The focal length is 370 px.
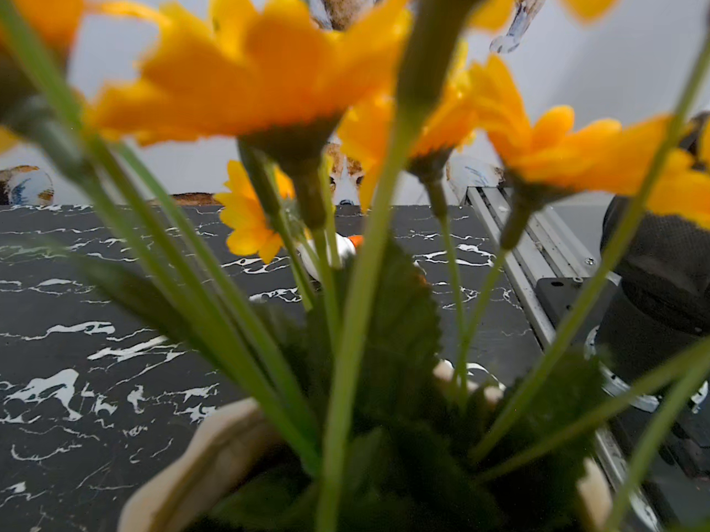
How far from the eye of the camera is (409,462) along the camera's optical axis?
74 mm

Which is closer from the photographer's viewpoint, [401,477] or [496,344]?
[401,477]

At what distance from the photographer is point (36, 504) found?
0.20 m

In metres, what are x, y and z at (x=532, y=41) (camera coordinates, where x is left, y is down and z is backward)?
(-0.201, -0.236, -0.405)

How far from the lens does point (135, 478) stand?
0.21 meters

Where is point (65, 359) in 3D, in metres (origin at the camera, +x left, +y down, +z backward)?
(0.203, 0.062, -0.273)

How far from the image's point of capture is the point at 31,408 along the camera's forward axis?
0.24 meters

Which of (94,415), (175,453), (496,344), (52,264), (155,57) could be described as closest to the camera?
(155,57)

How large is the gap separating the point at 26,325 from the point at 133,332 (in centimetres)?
8.4

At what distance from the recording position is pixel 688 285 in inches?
7.20

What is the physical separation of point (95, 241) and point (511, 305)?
41.4 cm

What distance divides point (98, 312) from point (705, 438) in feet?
1.39

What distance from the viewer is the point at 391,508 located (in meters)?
0.07

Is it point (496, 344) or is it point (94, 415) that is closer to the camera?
point (94, 415)

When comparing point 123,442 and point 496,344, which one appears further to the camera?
point 496,344

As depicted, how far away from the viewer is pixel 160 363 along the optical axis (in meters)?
0.27

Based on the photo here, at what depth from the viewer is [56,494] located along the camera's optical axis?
20.1 centimetres

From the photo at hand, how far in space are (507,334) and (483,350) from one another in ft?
0.09

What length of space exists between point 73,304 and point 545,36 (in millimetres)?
527

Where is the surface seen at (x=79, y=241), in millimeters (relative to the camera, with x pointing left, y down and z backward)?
(279, -23, -396)

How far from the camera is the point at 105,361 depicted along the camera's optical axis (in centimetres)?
27.1

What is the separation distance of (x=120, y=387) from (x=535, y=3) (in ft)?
1.66

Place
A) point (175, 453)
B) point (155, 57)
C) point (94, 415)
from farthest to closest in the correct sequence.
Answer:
point (94, 415)
point (175, 453)
point (155, 57)
